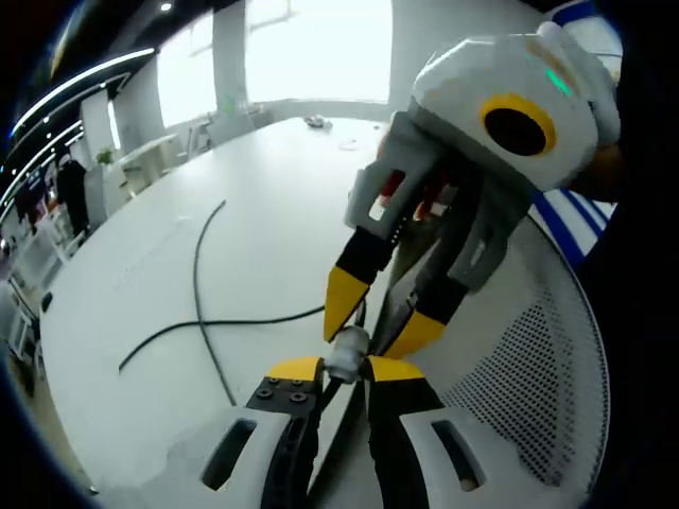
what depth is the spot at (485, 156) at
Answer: 76 mm.
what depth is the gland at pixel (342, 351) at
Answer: 111 mm.
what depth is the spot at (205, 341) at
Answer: 282 mm.
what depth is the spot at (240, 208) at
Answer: 558 mm.
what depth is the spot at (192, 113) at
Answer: 2285 mm.
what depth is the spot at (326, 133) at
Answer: 1202 mm.
